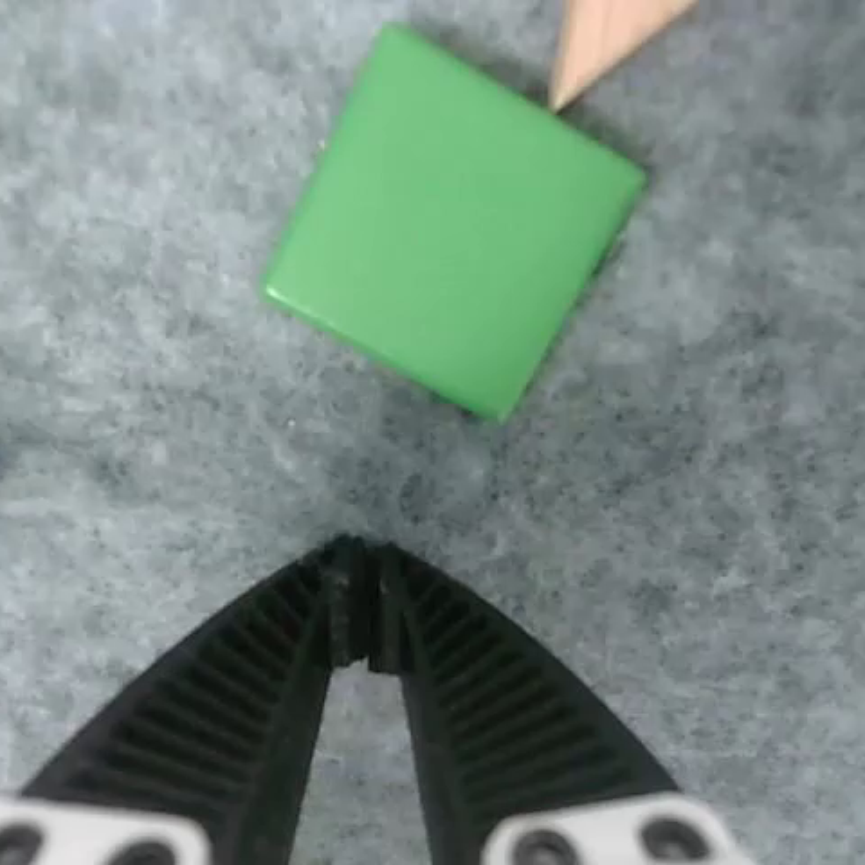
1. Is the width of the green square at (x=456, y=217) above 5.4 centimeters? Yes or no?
no
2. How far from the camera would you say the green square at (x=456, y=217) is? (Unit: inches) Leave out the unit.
3.8
